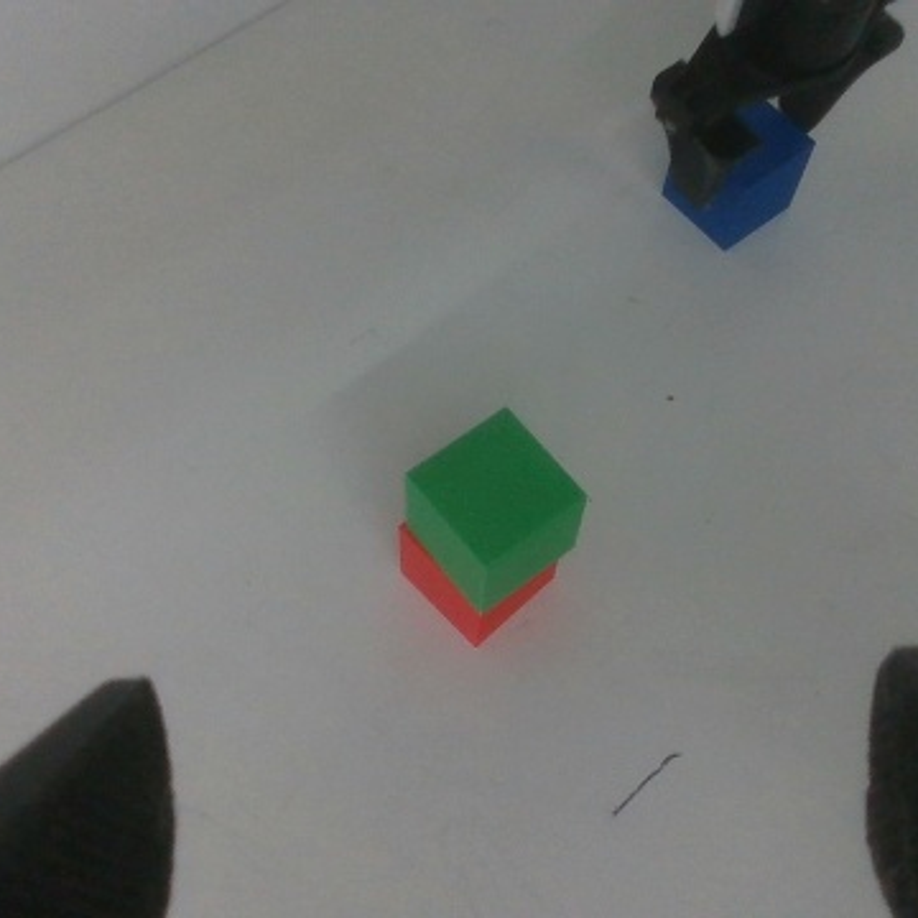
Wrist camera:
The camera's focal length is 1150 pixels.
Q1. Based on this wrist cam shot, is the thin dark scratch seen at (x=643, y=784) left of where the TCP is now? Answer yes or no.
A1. no

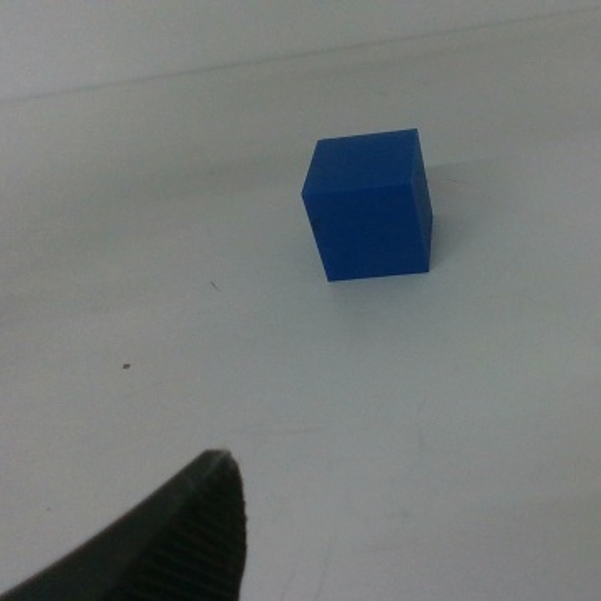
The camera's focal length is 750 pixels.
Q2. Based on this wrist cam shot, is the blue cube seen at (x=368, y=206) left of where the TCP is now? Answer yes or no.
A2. yes

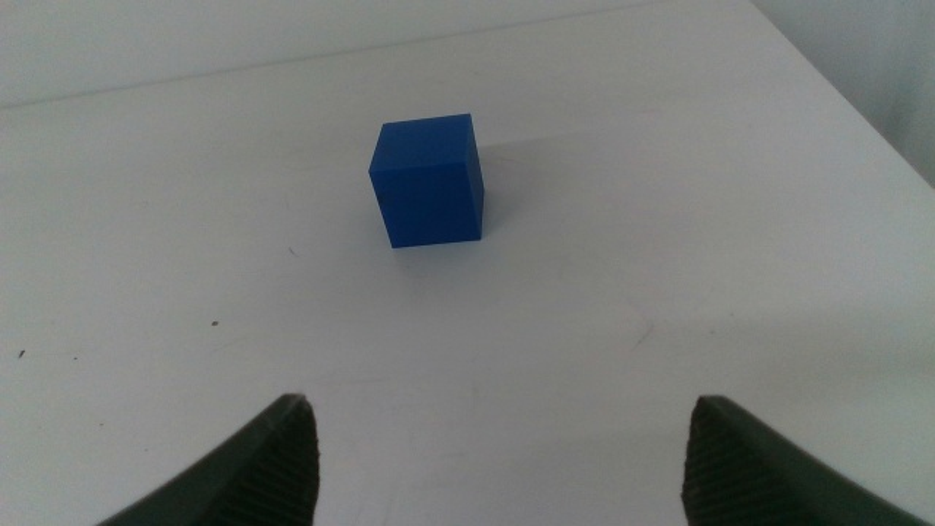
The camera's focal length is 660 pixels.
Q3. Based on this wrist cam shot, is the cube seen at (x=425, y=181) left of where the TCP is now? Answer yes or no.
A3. yes

